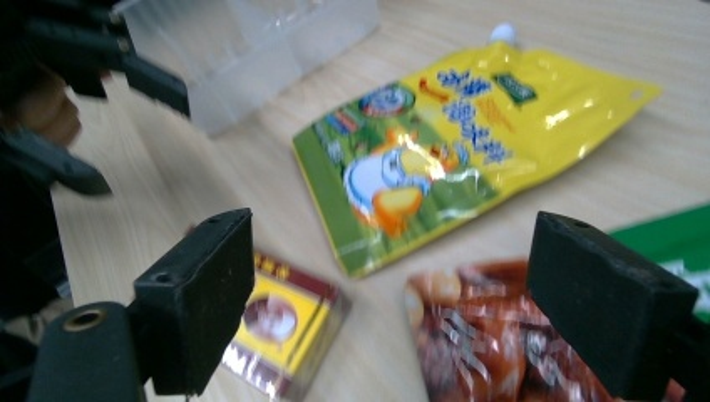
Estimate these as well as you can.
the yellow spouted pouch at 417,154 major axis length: 8.0 in
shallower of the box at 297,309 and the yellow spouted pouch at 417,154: The box
